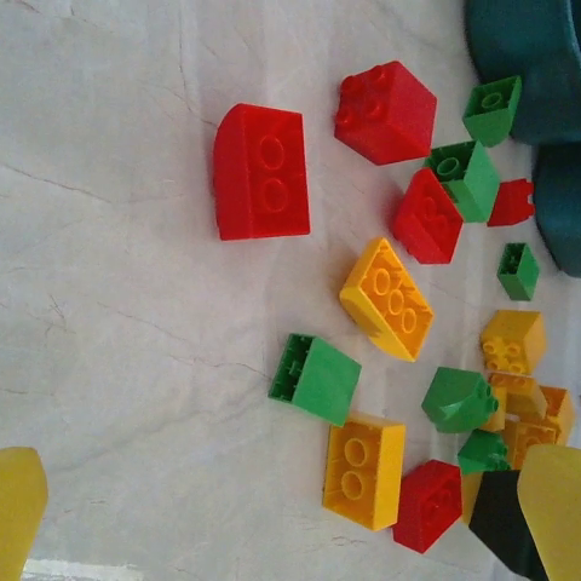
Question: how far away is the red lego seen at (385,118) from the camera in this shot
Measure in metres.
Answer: Approximately 0.213 metres.

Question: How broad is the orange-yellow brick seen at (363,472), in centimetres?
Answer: I'd say 3.6 centimetres.

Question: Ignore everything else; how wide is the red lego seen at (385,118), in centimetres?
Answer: Looks like 4.9 centimetres.

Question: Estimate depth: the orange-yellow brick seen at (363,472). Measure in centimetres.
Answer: Somewhere near 22.4 centimetres.

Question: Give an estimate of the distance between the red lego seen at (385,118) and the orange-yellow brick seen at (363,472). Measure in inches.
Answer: Roughly 6.5 inches.

